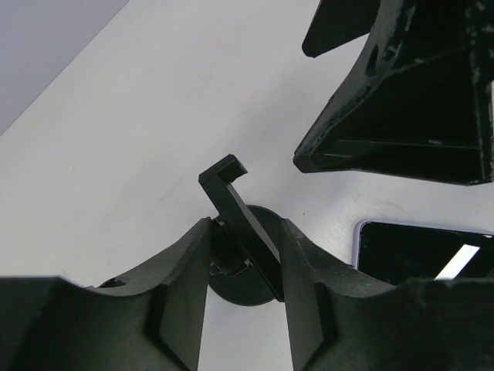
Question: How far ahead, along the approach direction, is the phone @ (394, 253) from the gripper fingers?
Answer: 71 mm.

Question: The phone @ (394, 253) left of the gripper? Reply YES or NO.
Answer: NO.

